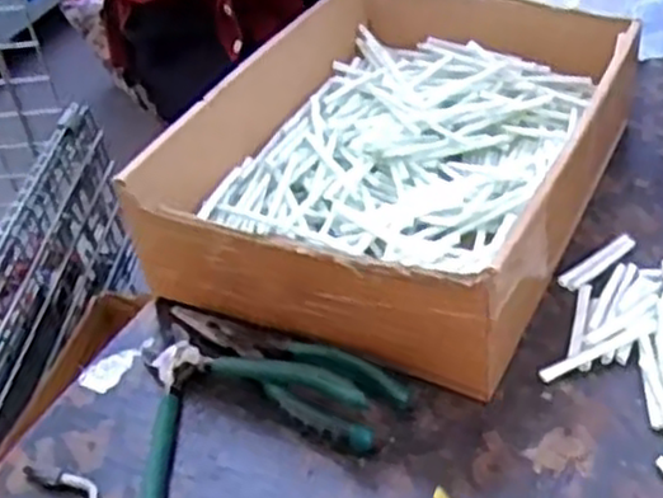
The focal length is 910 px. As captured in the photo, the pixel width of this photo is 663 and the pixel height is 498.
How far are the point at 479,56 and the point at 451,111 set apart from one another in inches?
2.12

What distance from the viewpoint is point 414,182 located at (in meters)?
0.629

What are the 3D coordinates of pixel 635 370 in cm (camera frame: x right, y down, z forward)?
(16.9, 6.7, 50.4)

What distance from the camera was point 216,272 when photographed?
0.550 m

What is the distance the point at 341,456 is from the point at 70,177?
2.561 feet

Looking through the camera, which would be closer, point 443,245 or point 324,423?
point 324,423

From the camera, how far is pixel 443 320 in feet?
1.536

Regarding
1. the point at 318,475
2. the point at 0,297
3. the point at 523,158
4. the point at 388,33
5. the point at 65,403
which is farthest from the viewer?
the point at 0,297

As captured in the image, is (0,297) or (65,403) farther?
(0,297)

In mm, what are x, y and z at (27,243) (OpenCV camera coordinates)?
(-345, -8, 1066)

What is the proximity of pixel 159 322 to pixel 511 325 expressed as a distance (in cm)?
21.5

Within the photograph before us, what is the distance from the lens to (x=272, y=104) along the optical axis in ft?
2.173

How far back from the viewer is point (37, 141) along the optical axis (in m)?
1.207

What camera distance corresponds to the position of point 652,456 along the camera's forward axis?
1.516 feet

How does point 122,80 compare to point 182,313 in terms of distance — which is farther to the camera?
point 122,80

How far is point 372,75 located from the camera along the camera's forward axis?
70.6 cm

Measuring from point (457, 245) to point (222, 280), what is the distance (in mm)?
146

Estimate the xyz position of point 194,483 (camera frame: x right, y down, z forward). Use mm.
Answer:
(-70, 120, 490)

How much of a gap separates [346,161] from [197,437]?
22.4 centimetres

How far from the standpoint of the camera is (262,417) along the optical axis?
51.5 cm

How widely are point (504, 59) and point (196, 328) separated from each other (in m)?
0.320

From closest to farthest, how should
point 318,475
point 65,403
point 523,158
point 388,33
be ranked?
point 318,475, point 65,403, point 523,158, point 388,33

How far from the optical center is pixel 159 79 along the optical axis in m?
1.155
